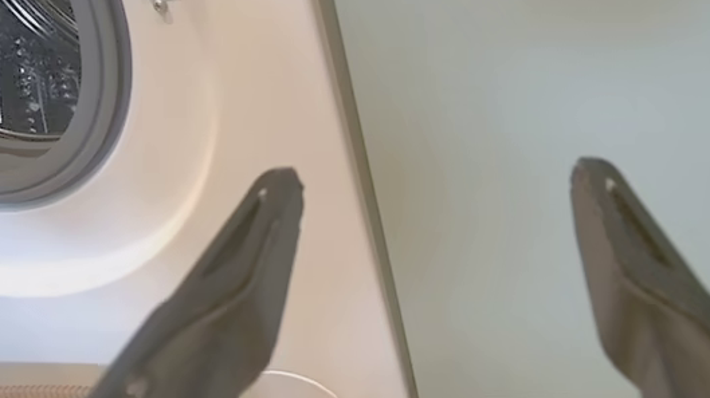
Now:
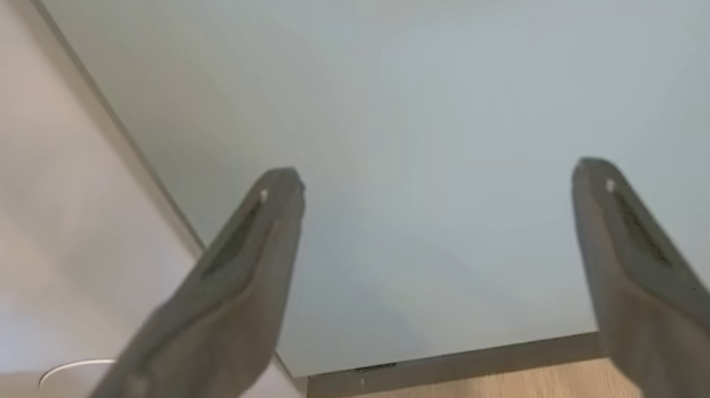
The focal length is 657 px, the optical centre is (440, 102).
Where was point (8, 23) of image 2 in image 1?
[330, 112]
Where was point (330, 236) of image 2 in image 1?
[487, 295]
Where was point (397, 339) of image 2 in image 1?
out of view
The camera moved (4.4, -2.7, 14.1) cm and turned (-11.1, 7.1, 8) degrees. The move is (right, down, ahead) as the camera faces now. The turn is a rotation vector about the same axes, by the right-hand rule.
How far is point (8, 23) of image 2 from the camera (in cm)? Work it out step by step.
In image 1: (330, 112)
Lens distortion: too large to triangulate
Depth ≈ 24.8 cm
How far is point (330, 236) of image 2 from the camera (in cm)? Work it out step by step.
In image 1: (487, 295)
Lens distortion: small
Without the rotation = (487, 295) rotated by (11.1, -7.1, -8) degrees = (422, 160)
Disparity in x = 422 - 330 = 92 px
Pixels from centre = 422 - 440 = -18 px
Depth = (focal length × move right - pixels from centre × move ahead) / disparity = (657 × 4.4 - (-18) × 14.1) / 92 = (2890.8 - (-253.8)) / 92 = 3144.6 / 92 = 34.2 cm
